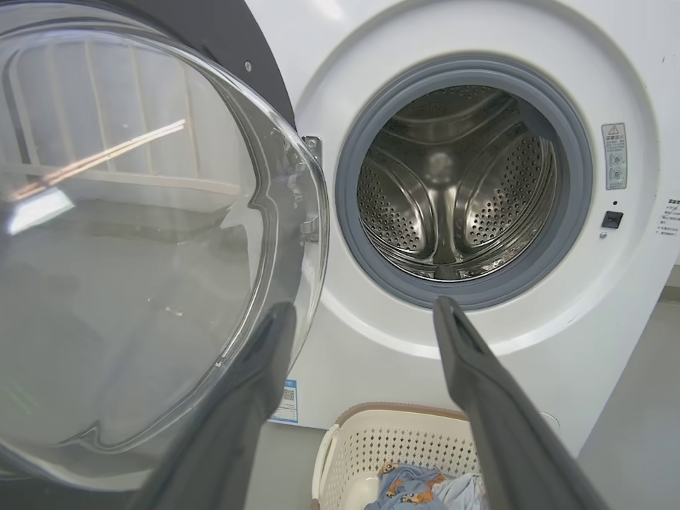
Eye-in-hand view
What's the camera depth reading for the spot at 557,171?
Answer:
I'd estimate 397 mm.
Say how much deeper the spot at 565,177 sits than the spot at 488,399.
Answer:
Roughly 318 mm.
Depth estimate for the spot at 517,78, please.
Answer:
Around 352 mm.
